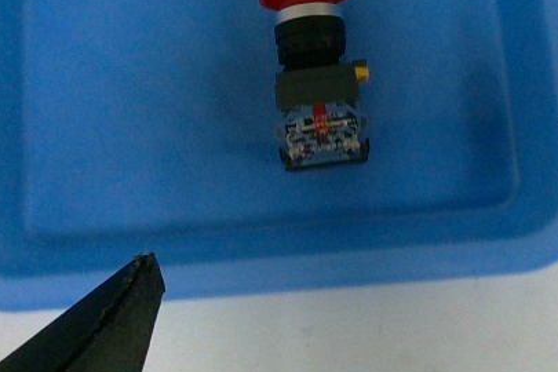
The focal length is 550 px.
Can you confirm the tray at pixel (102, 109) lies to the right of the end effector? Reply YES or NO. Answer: NO.
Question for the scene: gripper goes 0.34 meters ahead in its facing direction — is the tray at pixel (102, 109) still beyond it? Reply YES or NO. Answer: NO.
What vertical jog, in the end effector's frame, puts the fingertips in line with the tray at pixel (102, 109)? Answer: 0.041 meters down.
